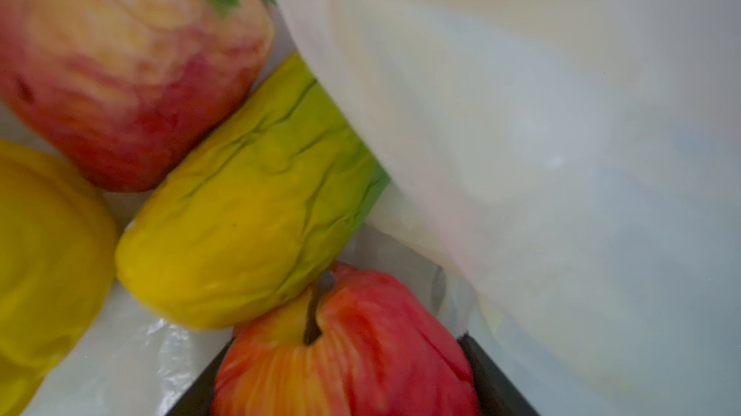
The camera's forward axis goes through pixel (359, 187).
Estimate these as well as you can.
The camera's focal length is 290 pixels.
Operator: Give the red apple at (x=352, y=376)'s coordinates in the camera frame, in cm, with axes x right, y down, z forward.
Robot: 0.0, 3.7, 6.0
